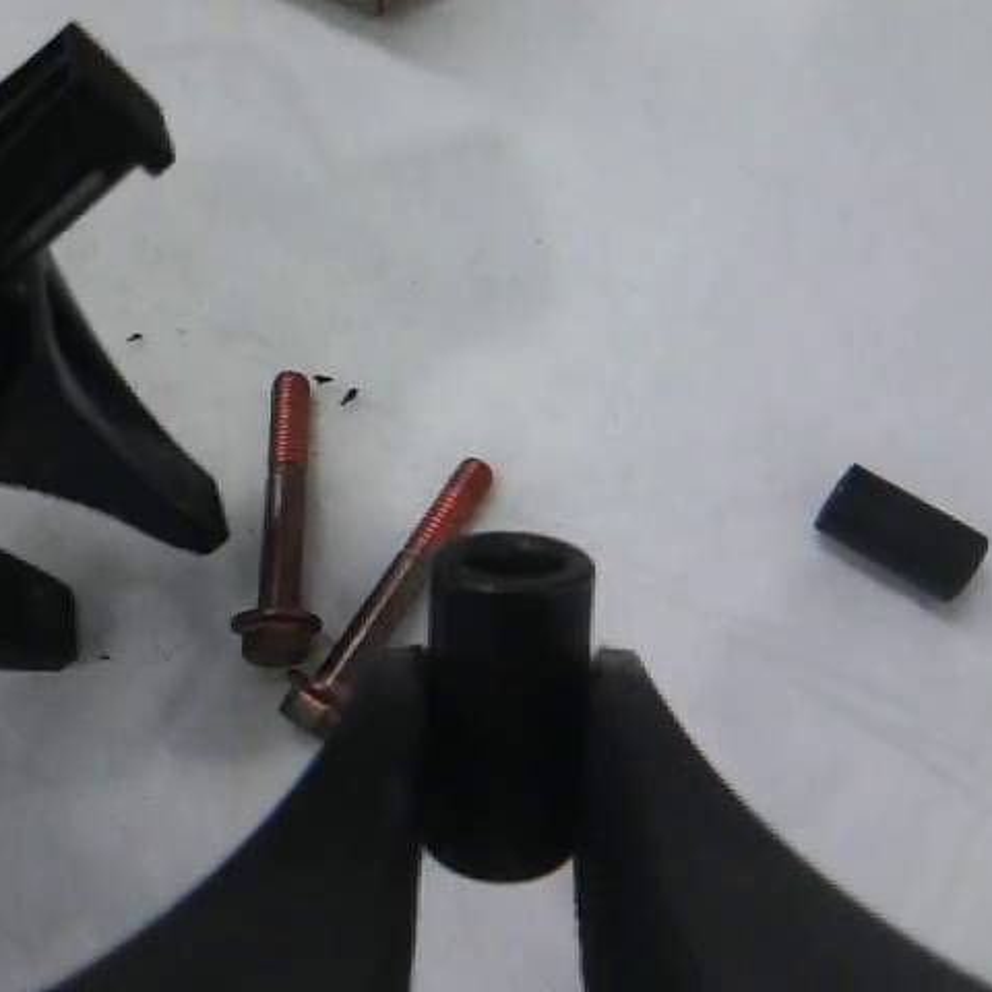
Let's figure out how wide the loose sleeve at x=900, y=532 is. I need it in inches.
Approximately 0.7in
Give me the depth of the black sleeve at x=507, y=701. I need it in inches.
Approximately 4.2in
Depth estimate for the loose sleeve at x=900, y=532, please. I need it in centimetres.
Approximately 23.2cm
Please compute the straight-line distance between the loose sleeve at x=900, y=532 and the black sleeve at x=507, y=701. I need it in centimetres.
Approximately 15.5cm
